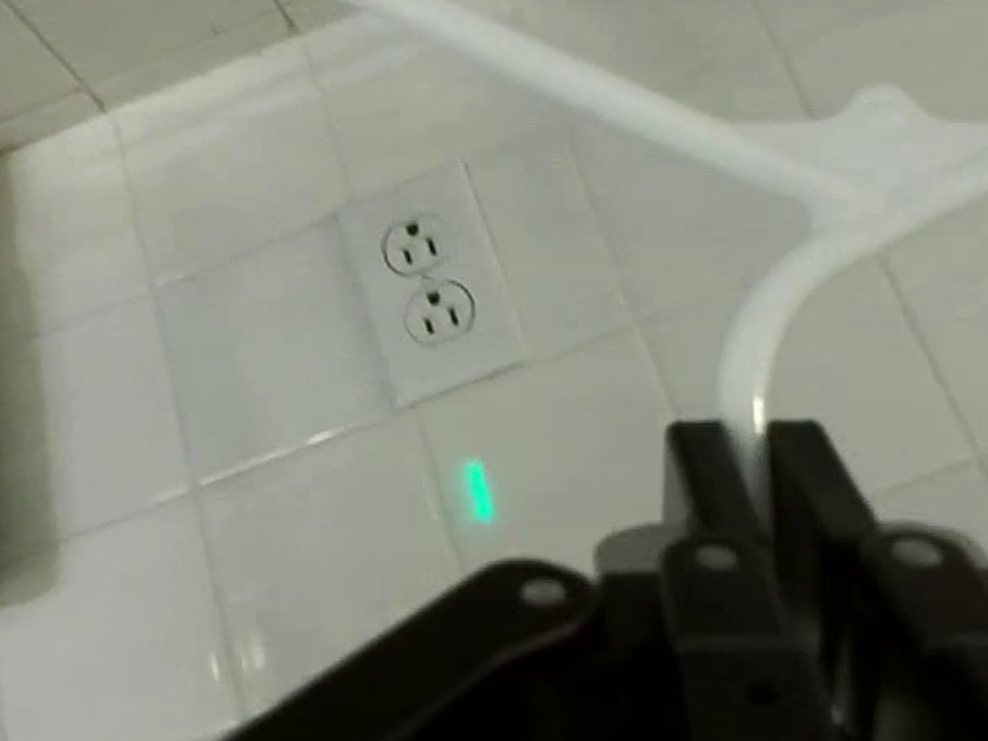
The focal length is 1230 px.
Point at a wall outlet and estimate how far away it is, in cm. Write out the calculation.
Position in the image: (415, 229)
Opposite edges: (368, 305), (496, 262)
Size in the image = sqrt((496 - 368)^2 + (305 - 262)^2) = 135 px
Real size: about 6.9 cm
Distance from the camera = focal length * real size / size in the image = 1230 * 6.9 / 135 = 62.9 cm
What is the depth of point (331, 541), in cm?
59.3
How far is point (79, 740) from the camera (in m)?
0.58
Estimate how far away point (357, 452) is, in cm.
60.7
